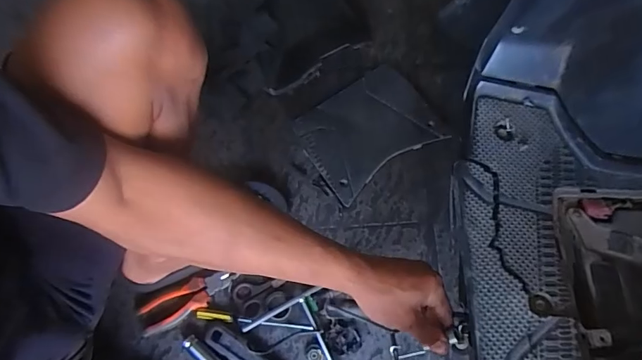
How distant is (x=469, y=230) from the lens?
421 mm

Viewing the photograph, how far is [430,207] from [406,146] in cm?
11.1

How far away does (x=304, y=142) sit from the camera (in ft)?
2.465

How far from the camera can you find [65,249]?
17.24 inches

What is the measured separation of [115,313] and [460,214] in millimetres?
552

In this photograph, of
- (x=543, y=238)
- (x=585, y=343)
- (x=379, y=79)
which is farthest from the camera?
(x=379, y=79)

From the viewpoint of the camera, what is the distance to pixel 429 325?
456 mm

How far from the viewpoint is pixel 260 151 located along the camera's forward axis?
0.745 metres

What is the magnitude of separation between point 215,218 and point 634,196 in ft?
1.384

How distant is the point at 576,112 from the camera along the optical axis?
458 mm

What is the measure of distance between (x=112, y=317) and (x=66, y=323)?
225mm

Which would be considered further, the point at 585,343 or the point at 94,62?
the point at 585,343

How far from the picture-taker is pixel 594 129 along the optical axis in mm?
439

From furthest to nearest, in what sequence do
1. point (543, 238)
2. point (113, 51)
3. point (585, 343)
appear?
point (543, 238) > point (585, 343) > point (113, 51)

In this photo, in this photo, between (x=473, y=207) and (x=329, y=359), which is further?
(x=329, y=359)

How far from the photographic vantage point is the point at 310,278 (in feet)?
1.415

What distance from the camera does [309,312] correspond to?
68.2 centimetres

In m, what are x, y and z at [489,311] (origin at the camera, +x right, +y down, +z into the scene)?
(0.151, 0.118, 0.388)

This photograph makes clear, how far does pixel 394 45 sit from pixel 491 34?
37.2cm

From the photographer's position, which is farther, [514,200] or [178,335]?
[178,335]

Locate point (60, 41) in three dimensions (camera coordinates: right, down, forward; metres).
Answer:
(-0.198, -0.105, 0.330)

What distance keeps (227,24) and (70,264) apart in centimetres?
45.7

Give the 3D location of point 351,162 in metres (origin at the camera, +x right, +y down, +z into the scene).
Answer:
(0.052, -0.031, 0.741)
